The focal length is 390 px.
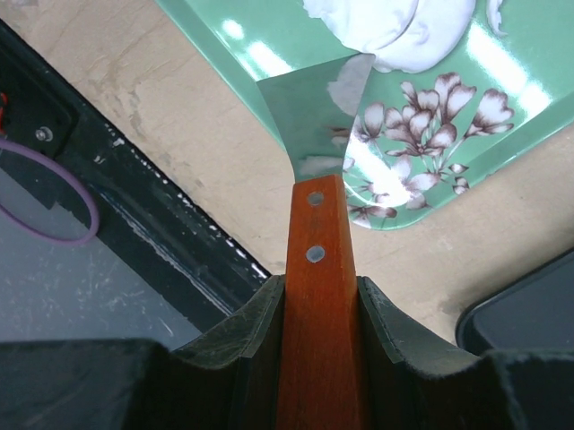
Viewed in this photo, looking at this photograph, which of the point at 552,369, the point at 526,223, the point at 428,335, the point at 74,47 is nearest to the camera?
the point at 552,369

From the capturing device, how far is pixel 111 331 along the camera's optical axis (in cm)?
46.9

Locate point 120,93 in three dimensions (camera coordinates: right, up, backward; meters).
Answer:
(-0.137, 0.101, -0.340)

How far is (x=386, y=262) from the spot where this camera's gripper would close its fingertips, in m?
0.184

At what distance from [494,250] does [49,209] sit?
42.1 cm

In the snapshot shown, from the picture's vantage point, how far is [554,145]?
238 millimetres

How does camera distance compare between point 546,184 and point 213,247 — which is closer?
point 546,184

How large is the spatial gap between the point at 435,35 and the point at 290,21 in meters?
0.096

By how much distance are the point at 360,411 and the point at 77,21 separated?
36.0 cm

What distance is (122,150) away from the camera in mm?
361

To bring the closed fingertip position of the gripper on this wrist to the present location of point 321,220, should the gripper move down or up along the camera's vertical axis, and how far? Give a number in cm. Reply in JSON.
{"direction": "up", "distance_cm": 2.6}

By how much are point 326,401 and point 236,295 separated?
0.301m

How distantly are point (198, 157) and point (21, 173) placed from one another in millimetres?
200

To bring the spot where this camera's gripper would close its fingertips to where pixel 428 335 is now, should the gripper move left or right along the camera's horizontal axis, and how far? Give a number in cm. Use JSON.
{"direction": "right", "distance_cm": 1.8}

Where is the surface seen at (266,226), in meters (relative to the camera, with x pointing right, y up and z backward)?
(-0.017, -0.010, -0.344)

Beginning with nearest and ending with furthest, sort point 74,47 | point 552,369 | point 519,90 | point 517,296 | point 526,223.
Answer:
point 552,369 → point 519,90 → point 526,223 → point 517,296 → point 74,47

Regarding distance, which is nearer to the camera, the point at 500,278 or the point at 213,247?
the point at 500,278

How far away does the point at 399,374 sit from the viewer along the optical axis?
59 millimetres

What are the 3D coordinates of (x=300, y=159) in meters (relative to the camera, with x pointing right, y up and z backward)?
(0.007, 0.029, -0.205)

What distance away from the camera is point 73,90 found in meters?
0.357

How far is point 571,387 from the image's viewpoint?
2.9 cm

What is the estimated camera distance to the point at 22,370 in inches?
1.37

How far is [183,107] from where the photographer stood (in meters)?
0.325

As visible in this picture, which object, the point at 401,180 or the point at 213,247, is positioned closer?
the point at 401,180

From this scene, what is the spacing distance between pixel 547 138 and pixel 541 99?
26 millimetres

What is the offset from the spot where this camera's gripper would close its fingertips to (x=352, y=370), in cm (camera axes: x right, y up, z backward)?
(0.2, -1.0, 5.2)

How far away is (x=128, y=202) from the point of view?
38.4 cm
